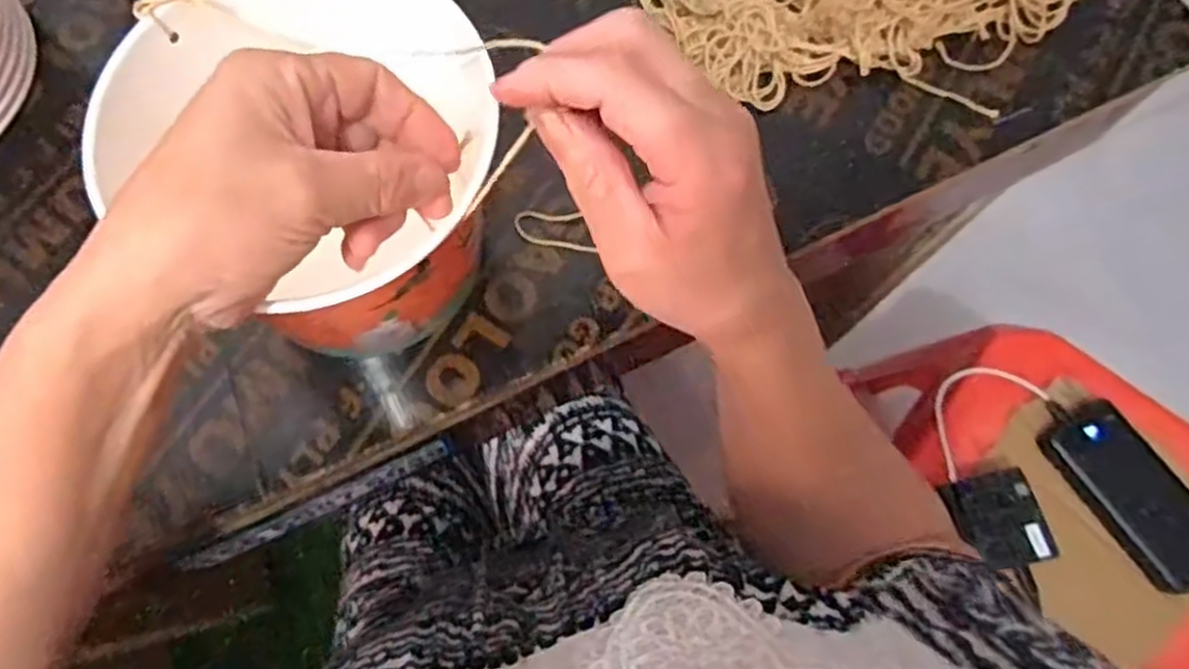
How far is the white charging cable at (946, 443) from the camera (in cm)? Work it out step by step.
Endpoints: (946, 479), (1053, 398)
Physical span ≈ 12.3 cm
Span in the image = sqrt((1053 - 946)^2 + (479 - 398)^2) = 134 px
Focal length ≈ 780 px
Depth = focal length * physical span / span in the image = 780 * 12.3 / 134 = 71.6 cm
